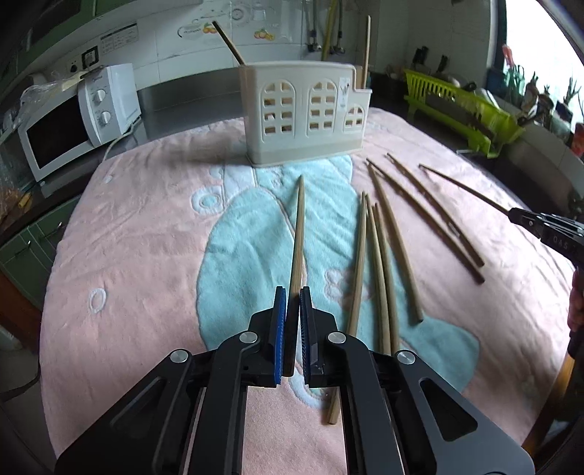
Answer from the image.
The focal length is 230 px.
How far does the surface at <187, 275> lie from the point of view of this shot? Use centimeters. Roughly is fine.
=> 18 centimeters
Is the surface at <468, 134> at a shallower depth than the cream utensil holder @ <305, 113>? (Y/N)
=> N
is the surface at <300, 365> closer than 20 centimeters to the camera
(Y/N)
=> Y
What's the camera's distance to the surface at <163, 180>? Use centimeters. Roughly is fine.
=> 28 centimeters
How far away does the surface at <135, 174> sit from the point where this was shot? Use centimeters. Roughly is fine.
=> 30 centimeters
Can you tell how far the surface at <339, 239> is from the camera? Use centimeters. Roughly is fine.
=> 21 centimeters
